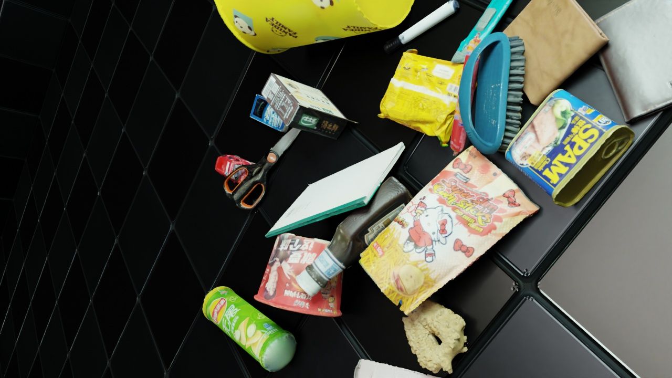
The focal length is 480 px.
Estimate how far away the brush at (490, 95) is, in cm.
57.5
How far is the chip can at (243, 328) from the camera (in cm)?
87.5
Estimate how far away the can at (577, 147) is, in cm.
52.5
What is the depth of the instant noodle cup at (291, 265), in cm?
74.7
